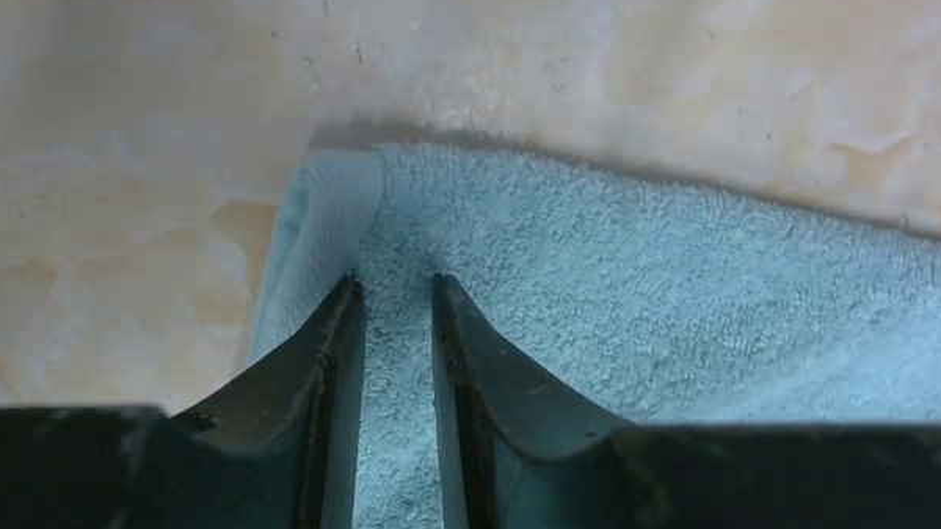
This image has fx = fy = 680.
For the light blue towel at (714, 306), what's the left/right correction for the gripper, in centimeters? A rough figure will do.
right: 8
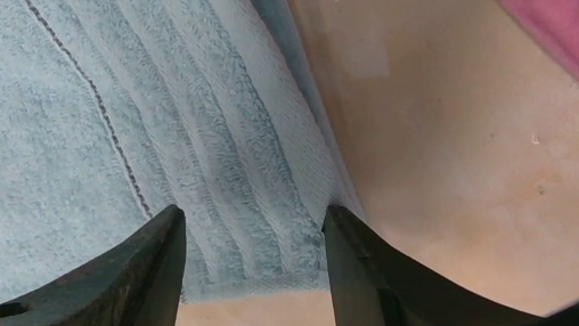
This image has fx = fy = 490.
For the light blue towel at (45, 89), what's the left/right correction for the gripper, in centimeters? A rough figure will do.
left: 8
